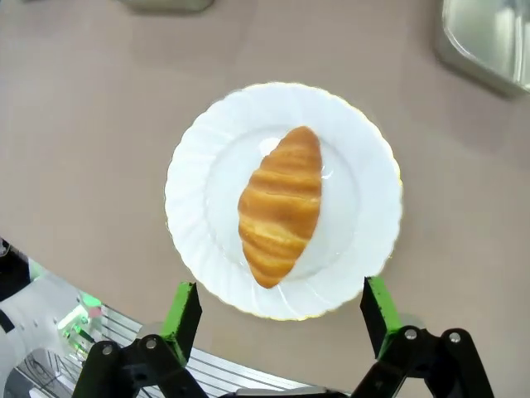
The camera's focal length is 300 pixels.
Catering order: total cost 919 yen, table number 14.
Is the bread @ (281, 203)'s width under 3.9 centimeters? Answer yes or no.
no
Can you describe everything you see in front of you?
A golden-brown bread roll sits on a white plate with a scalloped rim, on a plain beige-grey surface. Two black gripper fingers with green tips reach in from the bottom, and metal containers are partly visible at the top edge and top right corner. At the lower left there is a white object and some metal wire racking.
Need depth of the bread @ (281, 203) from the camera. Answer in centimetres. Roughly is fine.
approx. 24 centimeters
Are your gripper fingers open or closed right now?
Open
Compute the real length of the bread @ (281, 203). Answer in centimetres. Roughly is fine.
approx. 12 centimeters
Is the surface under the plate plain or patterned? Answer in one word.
Plain
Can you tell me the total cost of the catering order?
The total cost of the catering order is 919 yen.
